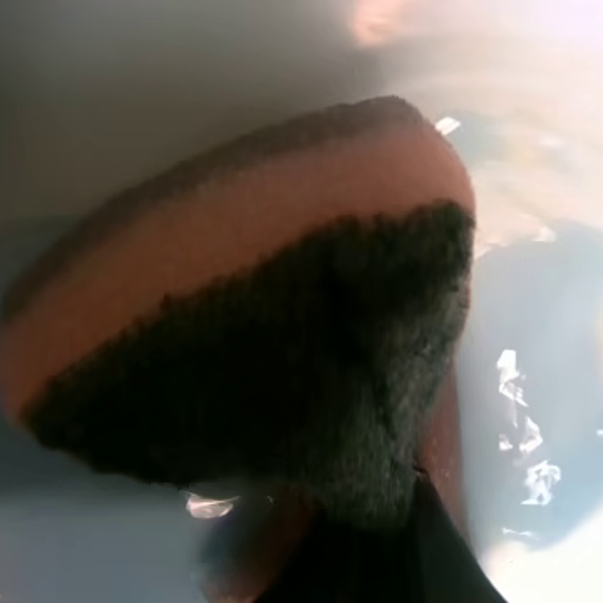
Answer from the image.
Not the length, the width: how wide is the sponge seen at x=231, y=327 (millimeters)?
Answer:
58 mm
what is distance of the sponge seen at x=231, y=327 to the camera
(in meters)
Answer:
0.071 m
